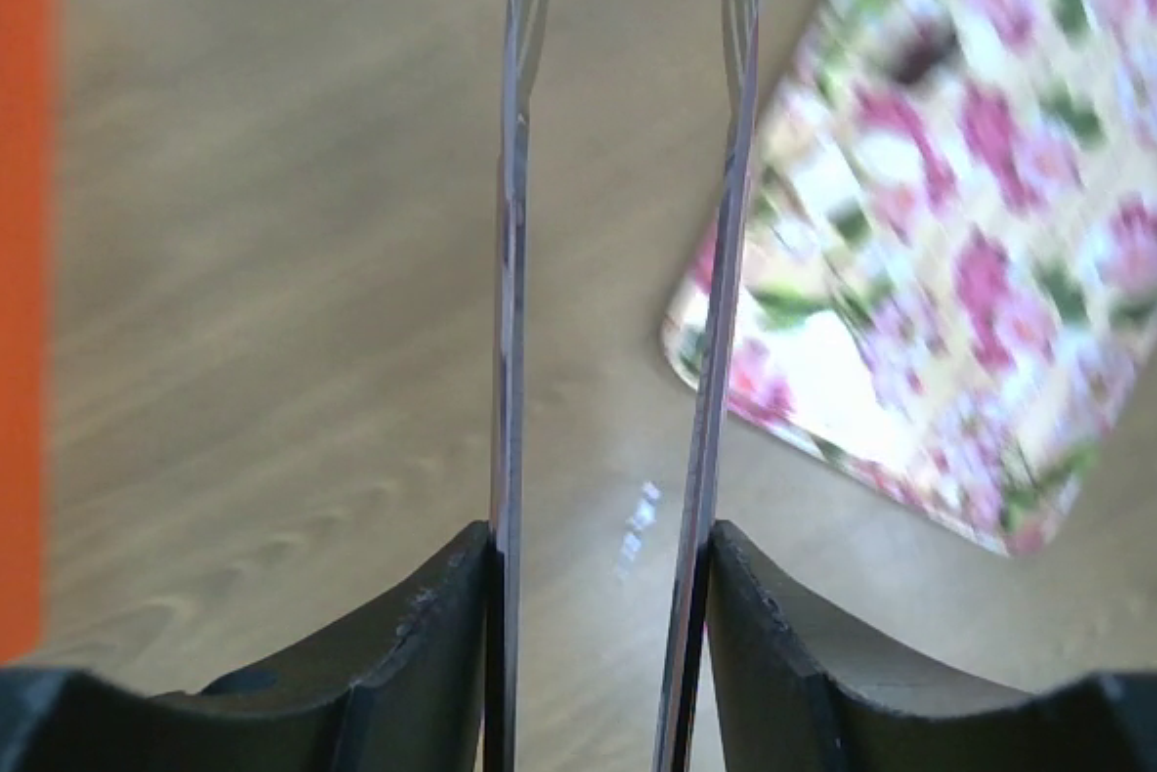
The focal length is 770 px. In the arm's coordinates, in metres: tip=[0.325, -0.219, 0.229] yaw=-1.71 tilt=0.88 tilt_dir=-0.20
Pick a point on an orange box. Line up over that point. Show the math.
Orange box: at (18, 286)
Going straight down, the gripper lands at: (570, 481)
Error right in the image ≈ -0.235 m
Error up in the image ≈ 0.087 m
Image right, in the arm's axes = (cos(yaw), sin(yaw)) = (cos(-1.71), sin(-1.71)) = (-0.139, -0.990)
Image up, in the arm's axes = (-sin(yaw), cos(yaw)) = (0.990, -0.139)
Move = error right × image right + error up × image up = -0.235 × (-0.139, -0.990) + 0.087 × (0.990, -0.139) = (0.119, 0.221) m
Target = tip + move = (0.325, -0.219) + (0.119, 0.221) = (0.444, 0.002) m
Length of the move = √(0.119² + 0.221²) = 0.251 m
Lined up before moving (within 0.02 m)? 0.251 ≥ 0.02, so no
